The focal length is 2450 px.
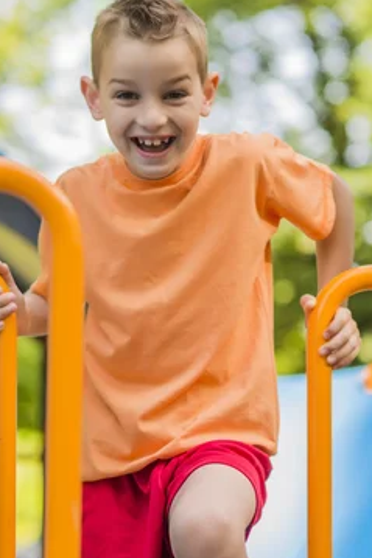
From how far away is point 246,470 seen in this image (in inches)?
155

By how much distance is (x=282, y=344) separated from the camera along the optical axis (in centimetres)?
1845

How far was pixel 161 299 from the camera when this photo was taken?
4.14 m

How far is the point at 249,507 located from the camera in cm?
382

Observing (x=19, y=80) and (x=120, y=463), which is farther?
(x=19, y=80)

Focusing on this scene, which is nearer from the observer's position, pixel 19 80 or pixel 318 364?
pixel 318 364

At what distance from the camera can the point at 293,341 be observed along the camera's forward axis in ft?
60.4

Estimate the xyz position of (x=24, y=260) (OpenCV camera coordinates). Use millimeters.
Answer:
(-557, -64, 8432)

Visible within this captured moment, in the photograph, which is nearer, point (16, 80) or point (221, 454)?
point (221, 454)

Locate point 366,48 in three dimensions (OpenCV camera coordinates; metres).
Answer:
(1.36, -1.74, 18.56)

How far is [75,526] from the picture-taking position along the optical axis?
282 cm

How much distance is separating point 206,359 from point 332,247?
37 cm

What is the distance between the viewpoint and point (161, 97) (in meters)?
4.05

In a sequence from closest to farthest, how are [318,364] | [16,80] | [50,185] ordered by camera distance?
1. [50,185]
2. [318,364]
3. [16,80]

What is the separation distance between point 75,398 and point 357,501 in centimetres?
738

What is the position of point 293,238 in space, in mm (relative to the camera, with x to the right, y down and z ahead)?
(788, -297, 18013)

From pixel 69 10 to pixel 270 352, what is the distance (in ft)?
50.8

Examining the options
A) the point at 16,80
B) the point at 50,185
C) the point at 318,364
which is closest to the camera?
the point at 50,185

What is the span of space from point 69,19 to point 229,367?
15.6 meters

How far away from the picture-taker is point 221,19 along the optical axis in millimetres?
19318

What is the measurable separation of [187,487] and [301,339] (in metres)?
14.7

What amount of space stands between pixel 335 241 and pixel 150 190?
346 mm

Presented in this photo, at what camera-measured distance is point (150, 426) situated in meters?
4.06
